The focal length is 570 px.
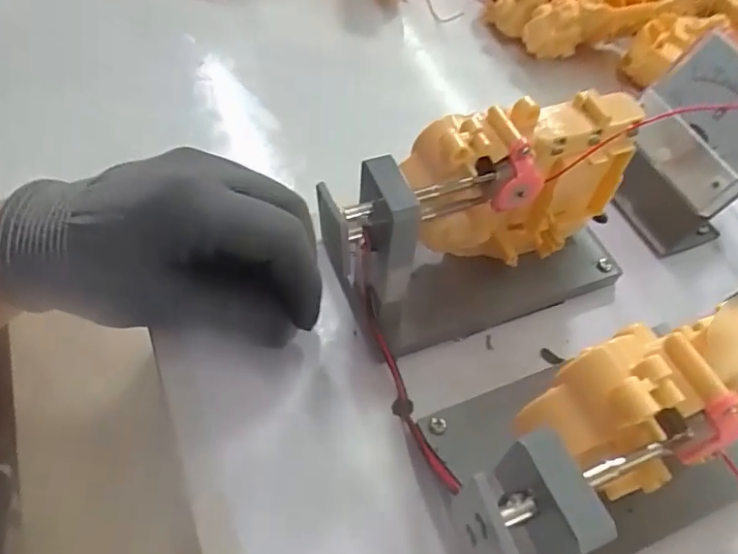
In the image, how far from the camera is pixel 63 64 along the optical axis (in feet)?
2.305

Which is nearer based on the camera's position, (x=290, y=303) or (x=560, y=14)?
(x=290, y=303)

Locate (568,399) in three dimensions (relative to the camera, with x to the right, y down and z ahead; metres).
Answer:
(0.056, 0.034, 0.159)

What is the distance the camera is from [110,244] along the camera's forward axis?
0.206 meters

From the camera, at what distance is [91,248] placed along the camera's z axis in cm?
20.8

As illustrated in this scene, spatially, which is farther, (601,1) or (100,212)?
(601,1)

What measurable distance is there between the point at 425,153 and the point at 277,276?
7.1 centimetres

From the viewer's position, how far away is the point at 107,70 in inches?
26.56

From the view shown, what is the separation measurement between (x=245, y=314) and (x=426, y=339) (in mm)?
74

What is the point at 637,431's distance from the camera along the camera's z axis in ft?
0.486

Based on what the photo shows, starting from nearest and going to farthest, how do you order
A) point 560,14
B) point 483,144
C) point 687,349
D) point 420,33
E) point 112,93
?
point 687,349, point 483,144, point 560,14, point 420,33, point 112,93

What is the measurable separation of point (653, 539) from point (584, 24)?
1.226 feet

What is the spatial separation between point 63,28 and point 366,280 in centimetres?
63.6

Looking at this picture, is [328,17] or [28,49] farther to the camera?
[28,49]

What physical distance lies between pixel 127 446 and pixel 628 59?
467mm

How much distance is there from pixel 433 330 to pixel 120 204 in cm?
12.9

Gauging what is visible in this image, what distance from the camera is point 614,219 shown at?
28.6 cm

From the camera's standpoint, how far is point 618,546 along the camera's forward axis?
199mm

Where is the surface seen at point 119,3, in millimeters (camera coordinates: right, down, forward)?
(-258, -284, 588)

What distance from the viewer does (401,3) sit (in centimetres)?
48.5

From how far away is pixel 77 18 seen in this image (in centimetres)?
62.8

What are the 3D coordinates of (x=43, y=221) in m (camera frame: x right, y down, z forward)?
(-0.121, -0.021, 0.211)

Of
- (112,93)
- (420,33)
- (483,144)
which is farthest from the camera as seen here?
(112,93)
